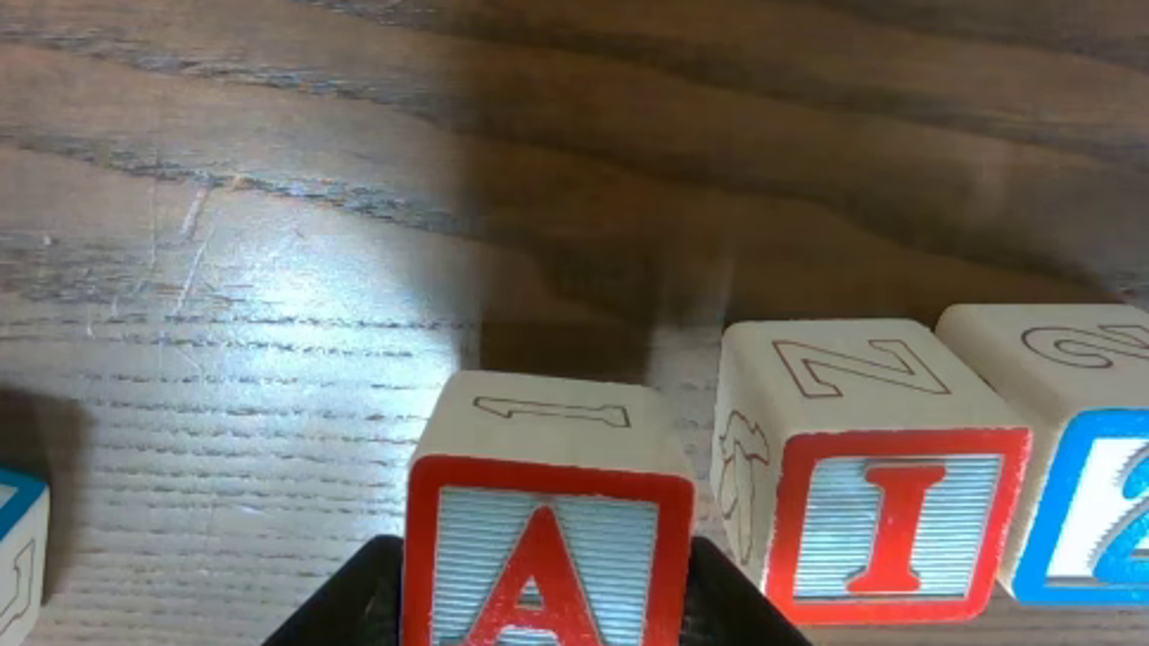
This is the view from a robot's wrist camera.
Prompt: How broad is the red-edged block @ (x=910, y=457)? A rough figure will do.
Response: 28 millimeters.

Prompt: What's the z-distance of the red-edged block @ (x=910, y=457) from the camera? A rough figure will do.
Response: 88 millimeters.

